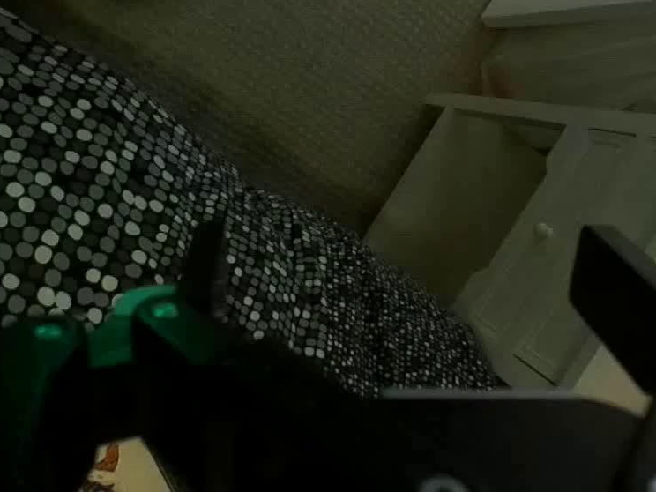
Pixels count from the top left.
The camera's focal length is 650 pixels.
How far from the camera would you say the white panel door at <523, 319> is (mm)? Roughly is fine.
Close to 769 mm.
